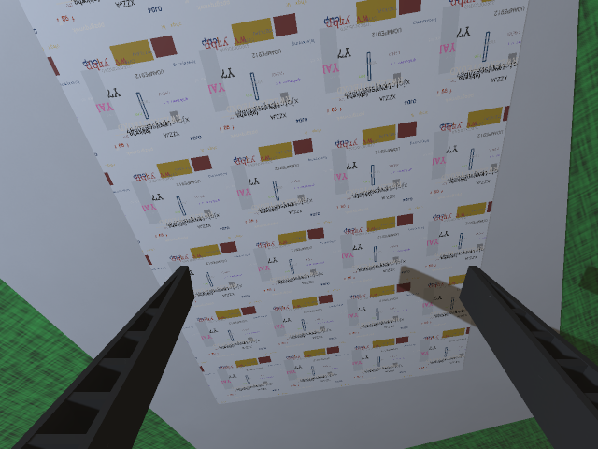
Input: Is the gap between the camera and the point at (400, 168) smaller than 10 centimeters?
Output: Nope
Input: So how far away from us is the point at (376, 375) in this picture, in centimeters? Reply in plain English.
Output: Measured from the camera, the point at (376, 375) is 26.4 centimeters away.
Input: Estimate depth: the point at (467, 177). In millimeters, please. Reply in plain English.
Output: From the lens, the point at (467, 177) is about 177 millimeters away.
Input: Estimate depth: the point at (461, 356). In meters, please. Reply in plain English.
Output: Looking through the camera, the point at (461, 356) is about 0.257 meters away.
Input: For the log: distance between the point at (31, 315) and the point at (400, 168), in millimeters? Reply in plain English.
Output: The estimated distance from the point at (400, 168) to the point at (31, 315) is 257 millimeters.
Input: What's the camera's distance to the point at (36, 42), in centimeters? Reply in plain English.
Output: The point at (36, 42) has a depth from the camera of 13.5 centimeters.
